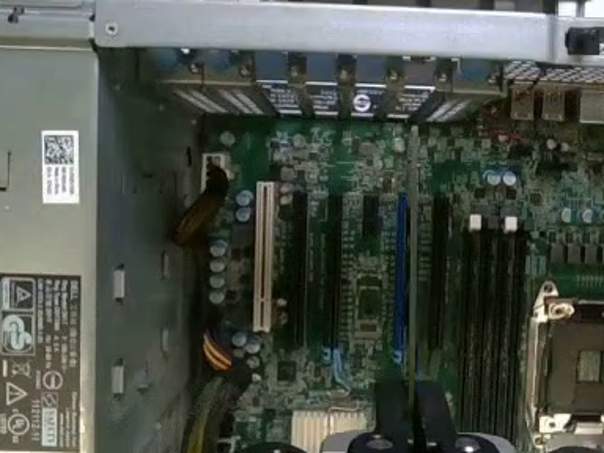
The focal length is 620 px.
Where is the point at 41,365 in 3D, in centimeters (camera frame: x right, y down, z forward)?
(-9.2, 4.9, 22.7)

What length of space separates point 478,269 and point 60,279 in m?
0.232

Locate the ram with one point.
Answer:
(416,250)

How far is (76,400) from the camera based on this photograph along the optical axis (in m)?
0.227

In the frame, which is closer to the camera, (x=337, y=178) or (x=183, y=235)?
(x=183, y=235)

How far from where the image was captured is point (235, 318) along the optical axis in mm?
367

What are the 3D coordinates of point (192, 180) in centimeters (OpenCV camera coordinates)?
(-6.2, -2.7, 36.3)

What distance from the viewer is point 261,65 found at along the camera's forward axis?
23.5cm

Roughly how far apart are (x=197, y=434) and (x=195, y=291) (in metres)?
0.081

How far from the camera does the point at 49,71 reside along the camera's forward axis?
0.726 feet

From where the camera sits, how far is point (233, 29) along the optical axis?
0.697 ft

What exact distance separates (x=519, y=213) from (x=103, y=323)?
24.1cm

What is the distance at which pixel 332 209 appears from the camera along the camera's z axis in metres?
0.363

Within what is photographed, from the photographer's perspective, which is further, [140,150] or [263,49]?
[140,150]

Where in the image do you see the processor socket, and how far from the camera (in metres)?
(584,362), 0.358 metres

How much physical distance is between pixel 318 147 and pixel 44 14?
0.583 feet

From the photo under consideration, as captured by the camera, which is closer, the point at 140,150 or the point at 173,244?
the point at 140,150

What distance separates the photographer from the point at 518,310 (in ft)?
1.176

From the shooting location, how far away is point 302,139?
364 mm
